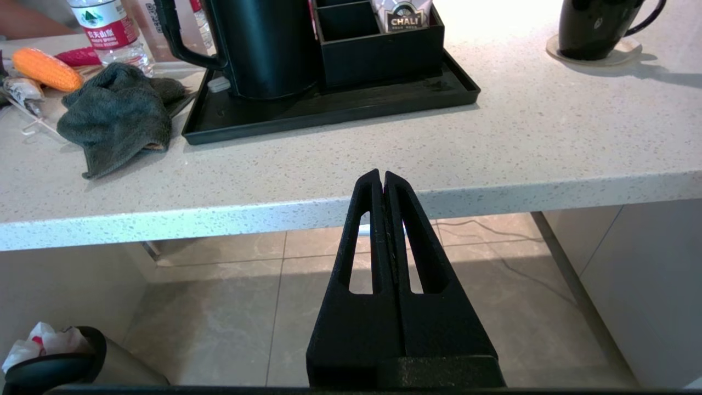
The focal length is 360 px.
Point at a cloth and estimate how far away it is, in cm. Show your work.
Location: (118, 112)
Edge pixels: (76, 142), (180, 83)
Span in pixels = sqrt((180 - 76)**2 + (142 - 83)**2) = 120 px
Physical span ~ 14.8 cm
Depth = focal length * physical span / span in pixels = 360 * 14.8 / 120 = 44.4 cm
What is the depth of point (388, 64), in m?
0.481
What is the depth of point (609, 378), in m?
0.963
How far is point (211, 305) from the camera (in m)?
1.257
